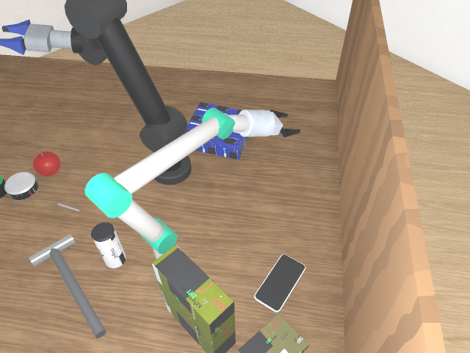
Prompt: Check if the spot at pixel (341, 264) is closer to camera than the box at (196, 301). Yes or no?
Response: no

Prompt: Check whether the distance from the camera to the can at (109, 245) is below 2000 mm. Yes or no?
Response: yes

Prompt: Checking: how far is the spot at pixel (52, 23) from my camera right now? Use mm. Roughly is fine.
Response: 3010 mm

Prompt: Give the depth of the hammer at (70, 282) relative to the camera. Use mm. Roughly is fine.
Response: 960 mm

